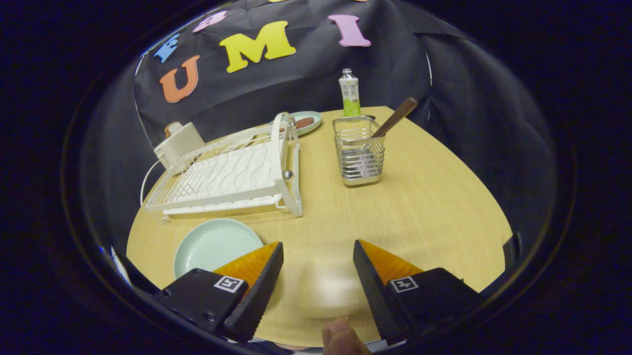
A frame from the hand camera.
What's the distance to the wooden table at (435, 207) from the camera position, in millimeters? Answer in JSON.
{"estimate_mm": 201}
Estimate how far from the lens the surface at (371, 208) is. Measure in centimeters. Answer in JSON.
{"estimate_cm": 23.0}
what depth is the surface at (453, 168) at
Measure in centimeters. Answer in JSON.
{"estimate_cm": 24.5}
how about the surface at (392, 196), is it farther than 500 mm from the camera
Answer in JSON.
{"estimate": false}
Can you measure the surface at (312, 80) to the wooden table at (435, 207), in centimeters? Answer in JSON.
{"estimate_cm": 70.6}
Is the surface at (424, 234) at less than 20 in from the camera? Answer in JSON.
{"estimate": true}
